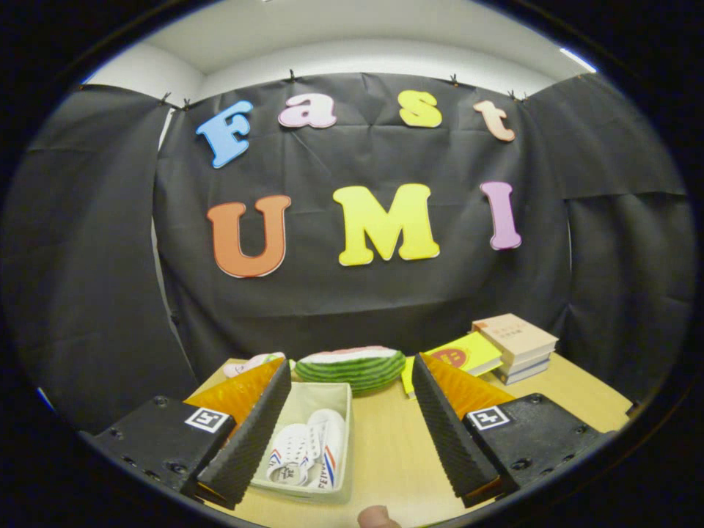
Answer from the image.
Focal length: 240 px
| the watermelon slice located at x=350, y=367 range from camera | 509 millimetres |
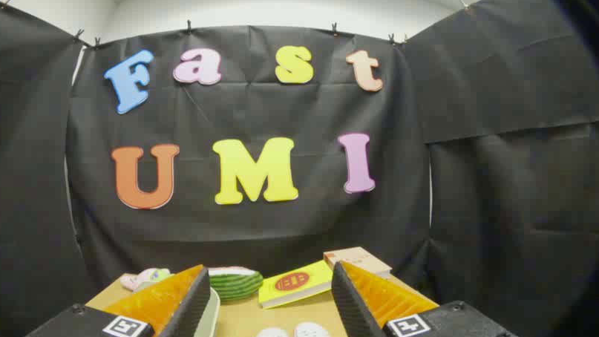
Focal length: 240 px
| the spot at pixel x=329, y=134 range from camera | 1108 millimetres |
